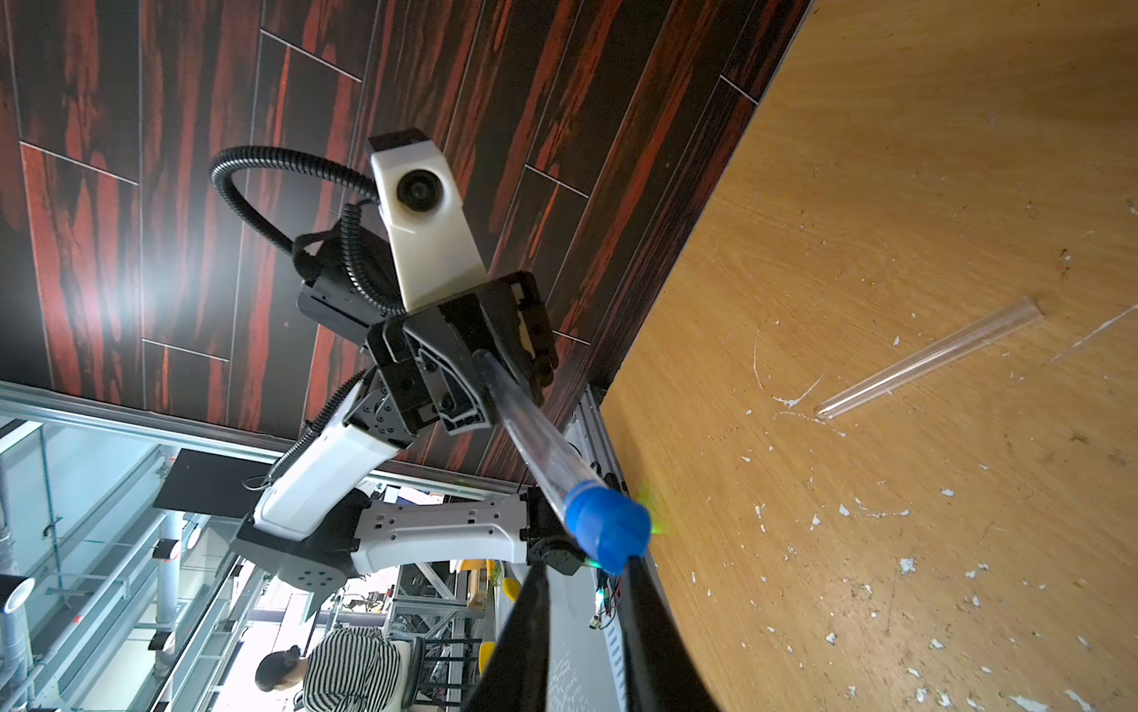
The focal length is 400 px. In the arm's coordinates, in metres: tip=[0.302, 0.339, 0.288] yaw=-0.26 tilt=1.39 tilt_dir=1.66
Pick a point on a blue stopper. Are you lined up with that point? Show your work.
Blue stopper: at (607, 530)
Where the gripper would land, going straight down: (1082, 662)
Offset right in the picture ≈ 0.005 m (measured in the arm's xy plane; from this camera angle, the point appears left of the landing spot)
Offset up in the picture ≈ 0.011 m
Picture right, in the arm's axes = (cos(yaw), sin(yaw)) = (cos(-0.26), sin(-0.26)) = (0.966, -0.257)
Picture up, in the arm's axes = (-sin(yaw), cos(yaw)) = (0.257, 0.966)
Move = offset right × picture right + offset up × picture up = 0.005 × (0.966, -0.257) + 0.011 × (0.257, 0.966) = (0.008, 0.009) m
Goal = tip + move = (0.302, 0.339) + (0.008, 0.009) = (0.310, 0.348) m
Length of the move = √(0.008² + 0.009²) = 0.012 m
Lined up (within 0.02 m)? 0.012 < 0.02, so yes
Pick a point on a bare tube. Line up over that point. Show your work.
Bare tube: at (930, 361)
Where the gripper would land, going straight down: (1082, 662)
Offset right in the picture ≈ 0.021 m (measured in the arm's xy plane; from this camera angle, the point appears left of the landing spot)
Offset up in the picture ≈ 0.164 m
Picture right, in the arm's axes = (cos(yaw), sin(yaw)) = (cos(-0.26), sin(-0.26)) = (0.966, -0.257)
Picture up, in the arm's axes = (-sin(yaw), cos(yaw)) = (0.257, 0.966)
Move = offset right × picture right + offset up × picture up = 0.021 × (0.966, -0.257) + 0.164 × (0.257, 0.966) = (0.062, 0.153) m
Goal = tip + move = (0.302, 0.339) + (0.062, 0.153) = (0.364, 0.492) m
Length of the move = √(0.062² + 0.153²) = 0.165 m
Lined up before the move (within 0.02 m)? 0.165 ≥ 0.02, so no
